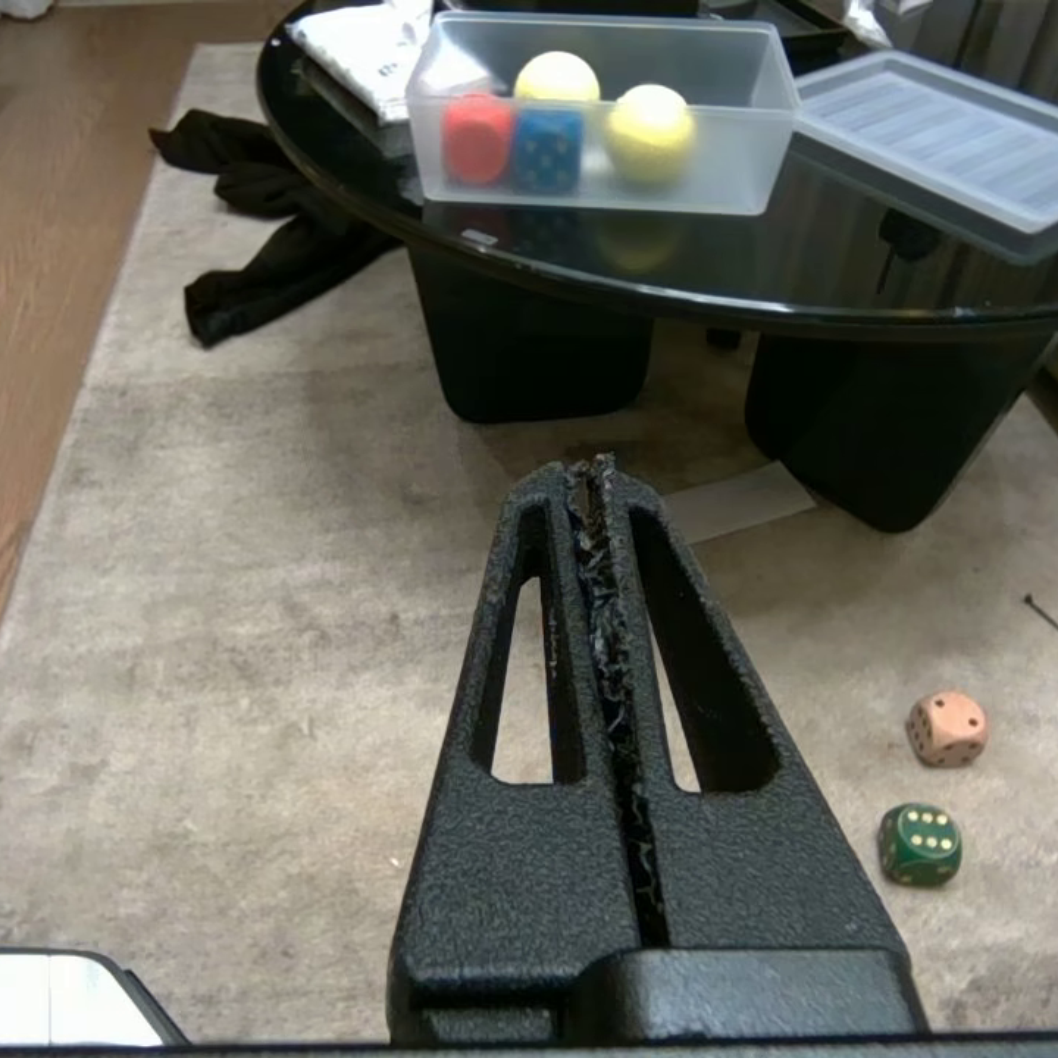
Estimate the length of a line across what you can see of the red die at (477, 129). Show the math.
Physical span ≈ 6.1 cm
Edges: (477, 93), (477, 187)
Apparent span = 187 − 93 = 94 px
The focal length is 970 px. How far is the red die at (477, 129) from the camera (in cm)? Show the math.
Distance = focal length × physical span ÷ apparent span = 970 × 6.1 ÷ 94 = 62.9 cm
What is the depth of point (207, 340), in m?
1.260
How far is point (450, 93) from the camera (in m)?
0.674
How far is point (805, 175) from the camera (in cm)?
70.9
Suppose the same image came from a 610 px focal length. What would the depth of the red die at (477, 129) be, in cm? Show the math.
Distance = focal length × physical span ÷ apparent span = 610 × 6.1 ÷ 94 = 39.6 cm
